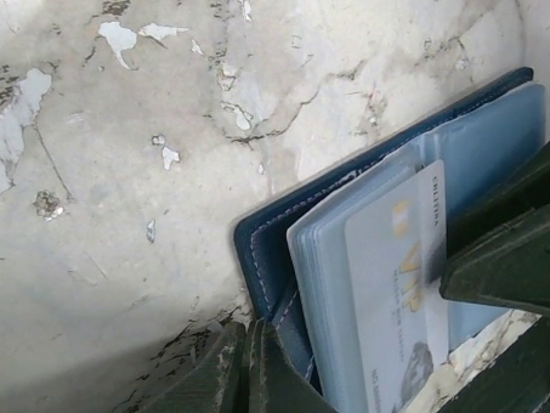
The gripper needs to line up with the pale VIP credit card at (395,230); what side-to-side move does that take (centimeters)? Roughly is fine. Format: JSON Positive means right.
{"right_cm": 4}

The card holder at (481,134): how far in front of the fingers, along the direction the hand points (centimeters)? Roughly is fine. Format: JSON
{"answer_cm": 8}

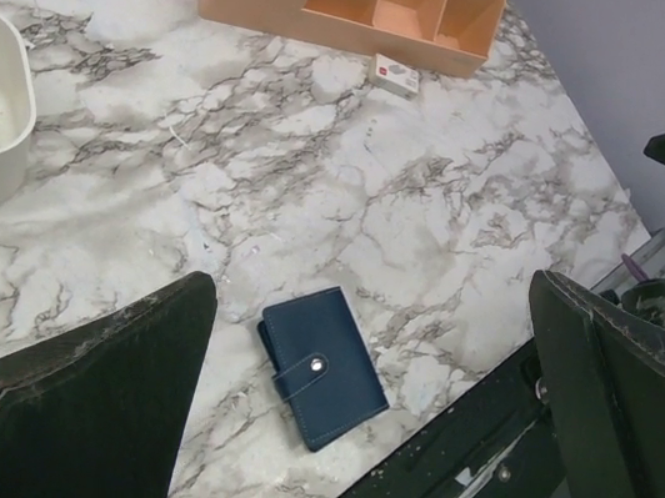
The gripper needs to line up with the card holder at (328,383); what side-to-side move does that take (centimeters)? Roughly is fine. Format: JSON Positive means right.
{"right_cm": -5}

The card holder: how far in front of the fingers, along the direction the hand points (centimeters)? Roughly is fine. Format: JSON
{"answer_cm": 8}

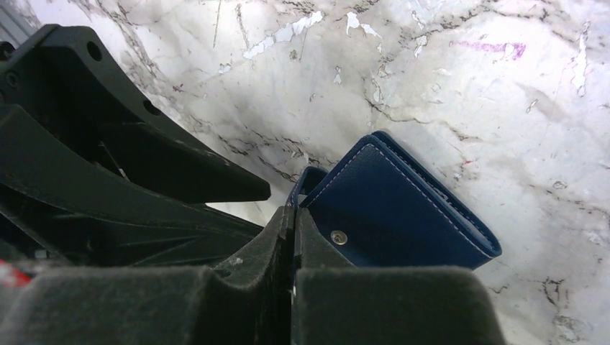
The gripper needs to line up with the card holder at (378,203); what side-to-side move does that take (centimeters)? Roughly is fine. Format: JSON Positive means right.
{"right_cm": 4}

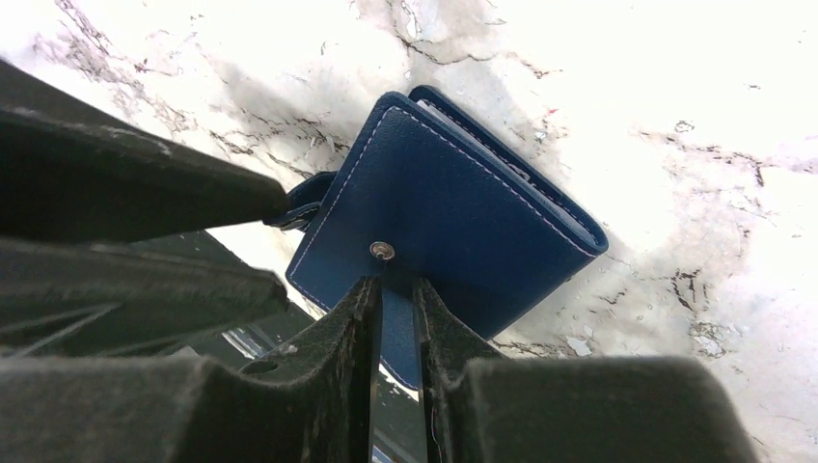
The gripper needs to line up with the card holder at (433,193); what side-to-side move does that take (centimeters)? Roughly is fine. Format: JSON Count right as positive.
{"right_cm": 1}

